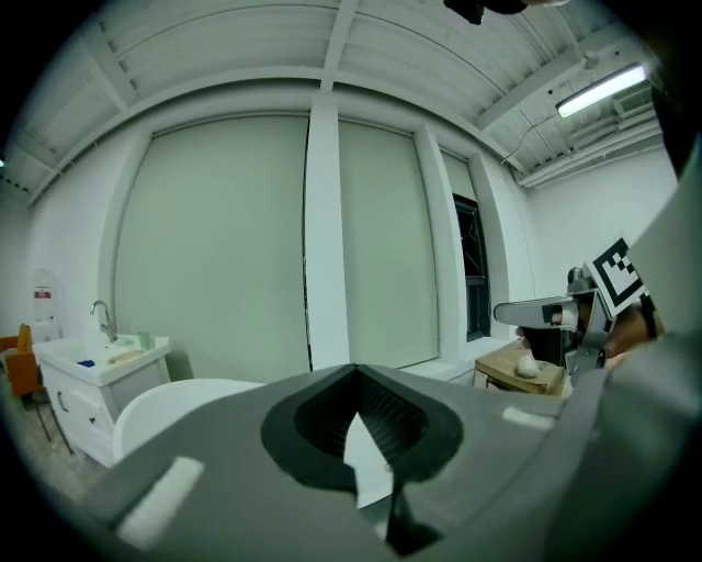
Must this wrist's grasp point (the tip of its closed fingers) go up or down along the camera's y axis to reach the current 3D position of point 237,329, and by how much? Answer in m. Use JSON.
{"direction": "down", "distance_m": 0.205}

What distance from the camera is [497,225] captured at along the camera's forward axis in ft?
4.332

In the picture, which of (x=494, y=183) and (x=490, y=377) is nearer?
(x=490, y=377)

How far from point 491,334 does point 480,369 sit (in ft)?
3.225

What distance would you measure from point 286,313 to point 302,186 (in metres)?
0.777

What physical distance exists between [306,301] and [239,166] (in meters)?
0.975

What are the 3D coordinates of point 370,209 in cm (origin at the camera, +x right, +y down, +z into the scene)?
(12.1, -50.9, 108.9)

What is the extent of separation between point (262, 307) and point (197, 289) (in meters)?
0.397

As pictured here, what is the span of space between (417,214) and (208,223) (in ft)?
4.682

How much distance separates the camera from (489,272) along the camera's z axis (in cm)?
145.2

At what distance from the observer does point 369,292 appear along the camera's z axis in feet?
3.446

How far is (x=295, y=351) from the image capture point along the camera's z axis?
0.864 meters

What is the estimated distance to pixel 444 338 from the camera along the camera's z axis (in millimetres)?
1129

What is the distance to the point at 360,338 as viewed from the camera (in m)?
1.016

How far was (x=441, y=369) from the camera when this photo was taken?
1.013m

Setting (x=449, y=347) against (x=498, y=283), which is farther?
(x=498, y=283)

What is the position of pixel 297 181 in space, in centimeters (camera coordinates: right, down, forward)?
(-34.5, -63.4, 92.0)

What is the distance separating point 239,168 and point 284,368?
4.131 ft

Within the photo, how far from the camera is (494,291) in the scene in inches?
55.58

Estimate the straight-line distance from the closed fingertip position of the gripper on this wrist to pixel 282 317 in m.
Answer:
0.857

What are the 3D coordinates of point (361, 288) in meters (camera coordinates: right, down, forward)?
(0.054, 0.036, 1.037)

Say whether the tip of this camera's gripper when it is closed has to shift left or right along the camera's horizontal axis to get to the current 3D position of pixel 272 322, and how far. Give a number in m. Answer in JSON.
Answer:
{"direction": "left", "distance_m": 0.446}

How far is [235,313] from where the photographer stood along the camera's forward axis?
2.568ft

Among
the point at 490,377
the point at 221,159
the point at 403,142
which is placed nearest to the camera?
the point at 490,377

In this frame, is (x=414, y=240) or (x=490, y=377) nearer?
(x=490, y=377)

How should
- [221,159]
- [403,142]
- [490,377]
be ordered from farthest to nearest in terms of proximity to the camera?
[403,142]
[221,159]
[490,377]

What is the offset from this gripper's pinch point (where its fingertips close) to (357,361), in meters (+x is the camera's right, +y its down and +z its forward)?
(0.019, 0.454, 0.889)
